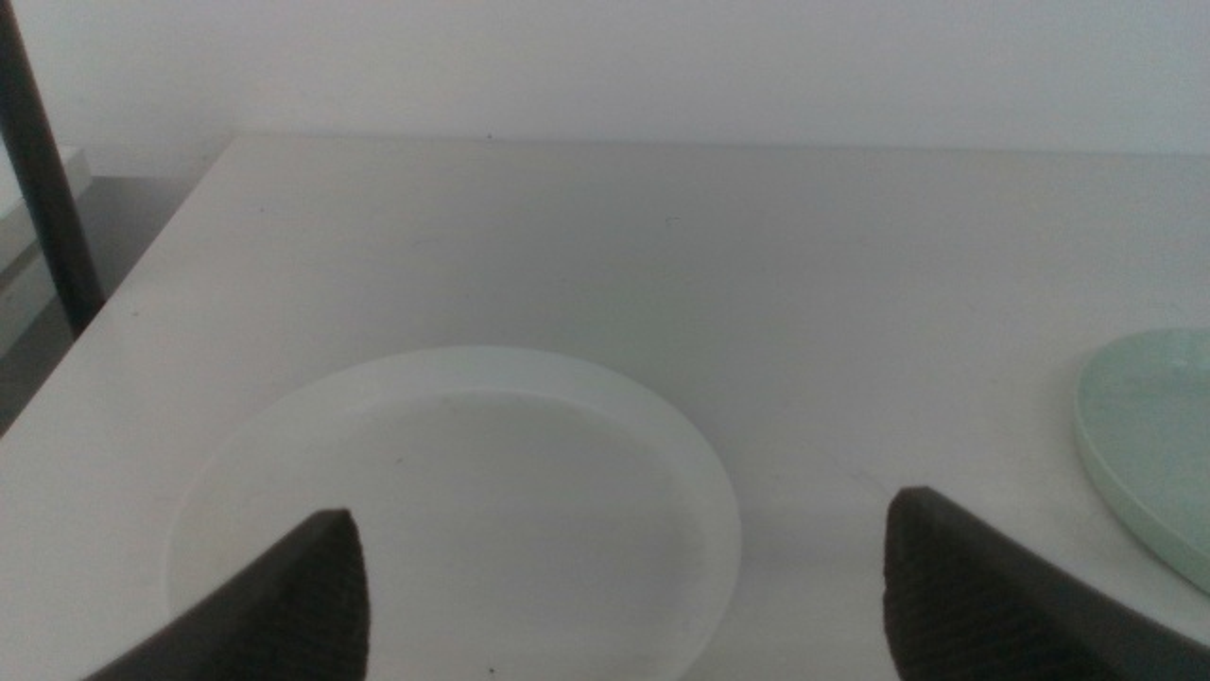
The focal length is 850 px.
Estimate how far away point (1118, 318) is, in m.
0.465
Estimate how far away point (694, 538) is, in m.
0.314
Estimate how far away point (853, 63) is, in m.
0.604
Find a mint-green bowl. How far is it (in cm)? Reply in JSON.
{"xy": [1154, 454], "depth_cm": 37.0}
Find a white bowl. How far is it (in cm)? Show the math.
Location: (454, 494)
Edges: (182, 513), (738, 513)
Apparent size = 738 - 182 = 556 px
Real size ≈ 19.8 cm
Depth = focal length × real size / apparent size = 850 × 19.8 / 556 = 30.3 cm
